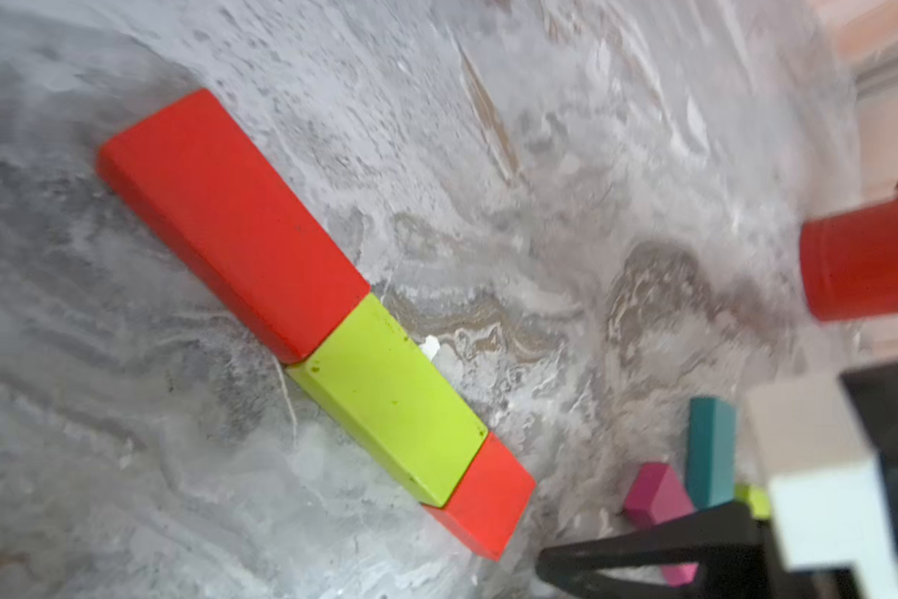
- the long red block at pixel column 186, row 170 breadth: 1.2 inches.
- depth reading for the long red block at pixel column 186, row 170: 4.5 inches.
